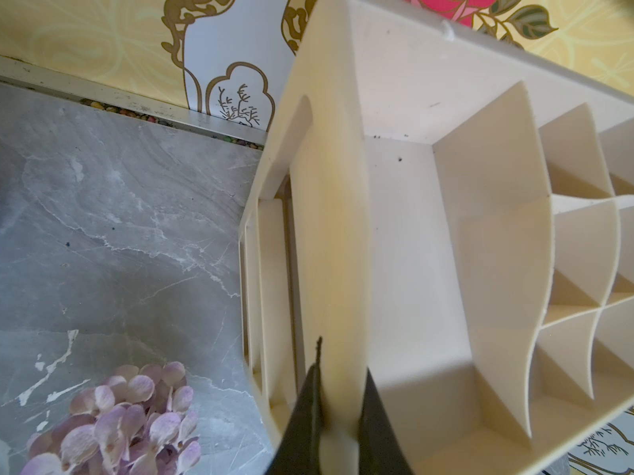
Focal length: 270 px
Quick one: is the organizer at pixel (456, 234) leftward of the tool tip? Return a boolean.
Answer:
false
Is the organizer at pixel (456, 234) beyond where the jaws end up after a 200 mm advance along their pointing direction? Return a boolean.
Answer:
false
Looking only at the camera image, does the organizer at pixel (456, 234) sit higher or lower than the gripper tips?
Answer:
higher
